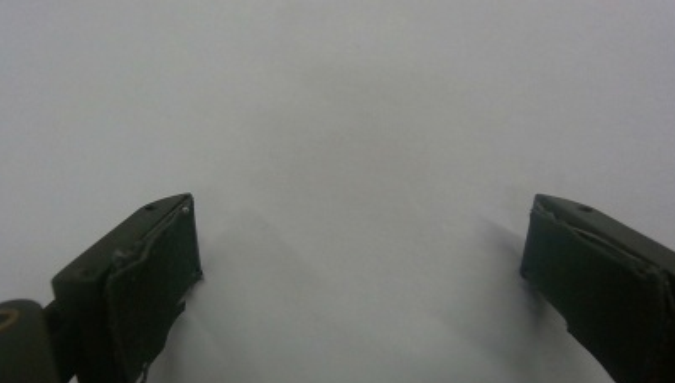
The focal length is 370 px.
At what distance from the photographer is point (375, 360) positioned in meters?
0.10

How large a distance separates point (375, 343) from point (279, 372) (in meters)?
0.03

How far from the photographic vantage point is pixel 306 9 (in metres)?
0.15

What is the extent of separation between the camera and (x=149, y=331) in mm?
68

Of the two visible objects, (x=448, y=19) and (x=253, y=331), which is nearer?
(x=253, y=331)

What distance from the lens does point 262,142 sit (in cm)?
12.3

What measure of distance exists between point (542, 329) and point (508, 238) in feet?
0.09

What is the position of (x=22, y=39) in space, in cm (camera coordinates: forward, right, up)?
(13.9, -12.3, 6.0)

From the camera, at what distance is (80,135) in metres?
0.12

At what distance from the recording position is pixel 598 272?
0.07 metres

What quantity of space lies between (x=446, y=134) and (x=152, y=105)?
0.10 m

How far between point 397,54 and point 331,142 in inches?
1.78

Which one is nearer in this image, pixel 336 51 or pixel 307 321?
pixel 307 321

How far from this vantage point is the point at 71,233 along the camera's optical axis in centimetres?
10.9

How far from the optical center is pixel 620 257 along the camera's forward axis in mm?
61

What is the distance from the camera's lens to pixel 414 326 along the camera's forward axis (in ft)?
0.34

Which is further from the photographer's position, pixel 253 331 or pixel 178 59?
pixel 178 59

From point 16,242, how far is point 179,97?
0.07 meters

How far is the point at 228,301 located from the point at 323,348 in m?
0.03

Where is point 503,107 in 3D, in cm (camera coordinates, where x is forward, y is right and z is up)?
(12.7, 5.7, 2.9)

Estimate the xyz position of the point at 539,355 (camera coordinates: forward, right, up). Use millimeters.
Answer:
(100, 55, -44)
